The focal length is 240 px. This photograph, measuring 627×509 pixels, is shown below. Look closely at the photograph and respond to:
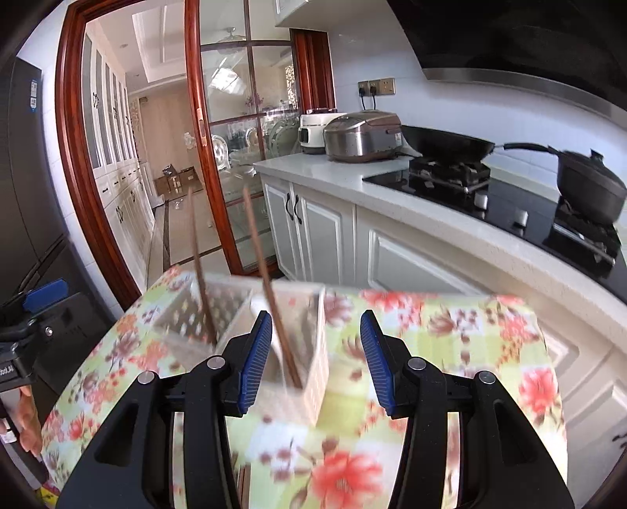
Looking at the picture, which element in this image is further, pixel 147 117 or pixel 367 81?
pixel 147 117

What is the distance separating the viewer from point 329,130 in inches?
35.12

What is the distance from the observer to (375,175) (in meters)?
0.73

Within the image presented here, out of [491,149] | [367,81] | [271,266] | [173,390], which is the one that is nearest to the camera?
[173,390]

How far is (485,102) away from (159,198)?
5.10 metres

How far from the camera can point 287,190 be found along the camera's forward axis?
102.2cm

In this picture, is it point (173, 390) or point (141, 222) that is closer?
point (173, 390)

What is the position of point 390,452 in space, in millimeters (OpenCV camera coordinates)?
(79, 206, 187)

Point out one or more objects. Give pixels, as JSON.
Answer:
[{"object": "holder", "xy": [310, 360]}]

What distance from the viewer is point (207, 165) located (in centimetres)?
116.4

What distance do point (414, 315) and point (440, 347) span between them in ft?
0.23

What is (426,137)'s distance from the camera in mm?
543

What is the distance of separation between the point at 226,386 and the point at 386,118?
1.03 m

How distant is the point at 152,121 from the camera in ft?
12.36

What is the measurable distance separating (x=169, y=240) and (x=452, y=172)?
9.336 ft

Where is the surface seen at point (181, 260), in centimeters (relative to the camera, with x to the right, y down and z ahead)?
(-128.2, 1.4, 205.9)

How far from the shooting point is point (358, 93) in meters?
1.12

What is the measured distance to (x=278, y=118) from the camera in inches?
52.42
